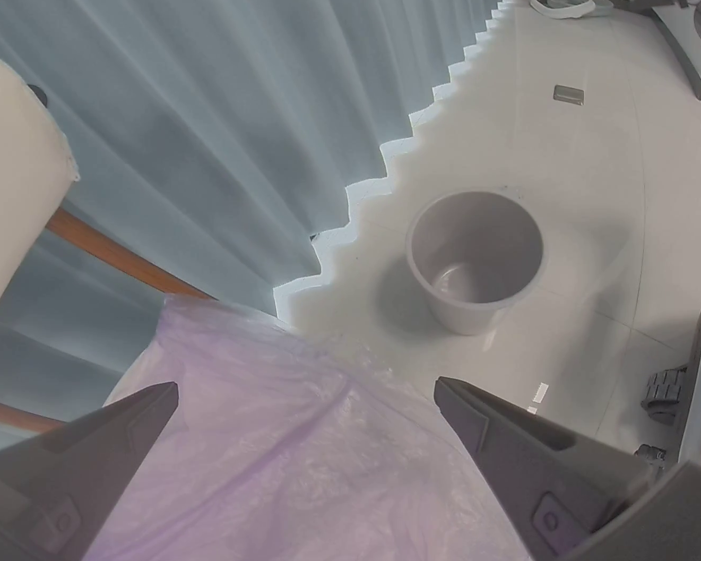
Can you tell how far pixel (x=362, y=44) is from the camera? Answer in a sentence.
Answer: From where the picture was taken, pixel (x=362, y=44) is about 58.4 centimetres away.
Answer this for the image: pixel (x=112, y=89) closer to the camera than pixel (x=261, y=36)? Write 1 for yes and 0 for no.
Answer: 1
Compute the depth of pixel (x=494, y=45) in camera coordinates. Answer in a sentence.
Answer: From where the picture was taken, pixel (x=494, y=45) is about 100.4 centimetres away.
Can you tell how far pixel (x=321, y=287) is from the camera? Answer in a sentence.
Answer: Pixel (x=321, y=287) is at a depth of 76.5 centimetres.
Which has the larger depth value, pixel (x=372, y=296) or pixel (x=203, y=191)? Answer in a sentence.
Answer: Between pixel (x=372, y=296) and pixel (x=203, y=191), the greater distance from the camera belongs to pixel (x=372, y=296).
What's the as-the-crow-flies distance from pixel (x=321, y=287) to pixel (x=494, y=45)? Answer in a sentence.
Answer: The actual distance between pixel (x=321, y=287) and pixel (x=494, y=45) is close to 142.7 centimetres.
